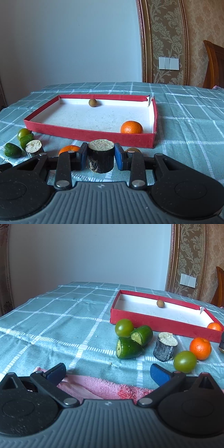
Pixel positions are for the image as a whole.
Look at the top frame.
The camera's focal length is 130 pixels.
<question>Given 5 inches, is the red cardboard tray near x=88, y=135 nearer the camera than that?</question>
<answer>nope</answer>
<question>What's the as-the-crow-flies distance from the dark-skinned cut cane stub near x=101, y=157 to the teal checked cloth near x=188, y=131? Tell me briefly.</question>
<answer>Somewhere around 9.4 inches.</answer>
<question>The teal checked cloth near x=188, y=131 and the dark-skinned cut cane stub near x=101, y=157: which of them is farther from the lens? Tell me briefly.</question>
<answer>The teal checked cloth is deeper.</answer>
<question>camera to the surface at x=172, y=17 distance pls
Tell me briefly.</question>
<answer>I'd say 26.9 inches.</answer>
